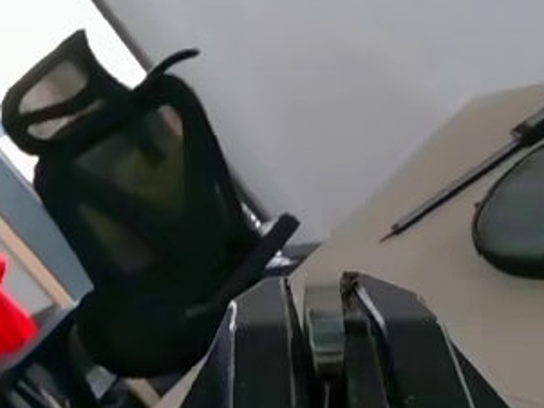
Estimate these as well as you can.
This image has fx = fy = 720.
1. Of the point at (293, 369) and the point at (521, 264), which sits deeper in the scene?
the point at (521, 264)
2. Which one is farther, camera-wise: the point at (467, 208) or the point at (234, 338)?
the point at (467, 208)
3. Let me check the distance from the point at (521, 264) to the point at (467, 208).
16.0 centimetres
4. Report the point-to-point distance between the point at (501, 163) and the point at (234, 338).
61.3 centimetres
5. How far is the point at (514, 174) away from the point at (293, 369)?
53.5 centimetres
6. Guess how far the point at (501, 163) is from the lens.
65.0 centimetres
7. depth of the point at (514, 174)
57.1 centimetres
